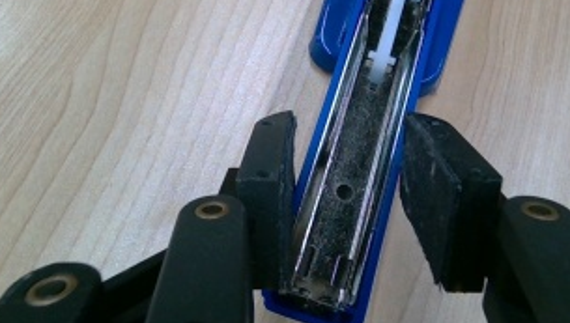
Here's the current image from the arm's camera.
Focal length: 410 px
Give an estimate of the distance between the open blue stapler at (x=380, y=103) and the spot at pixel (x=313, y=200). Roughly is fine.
29 millimetres

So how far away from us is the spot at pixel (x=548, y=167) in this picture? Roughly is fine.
142 millimetres

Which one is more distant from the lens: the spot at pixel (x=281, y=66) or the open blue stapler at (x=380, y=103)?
the spot at pixel (x=281, y=66)

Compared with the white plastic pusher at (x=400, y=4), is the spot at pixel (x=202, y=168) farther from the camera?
yes

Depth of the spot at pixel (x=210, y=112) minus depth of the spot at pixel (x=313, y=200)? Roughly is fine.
51 millimetres

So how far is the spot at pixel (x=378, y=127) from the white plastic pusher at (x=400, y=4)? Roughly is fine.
38 millimetres

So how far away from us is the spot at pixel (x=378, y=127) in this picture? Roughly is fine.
98 millimetres

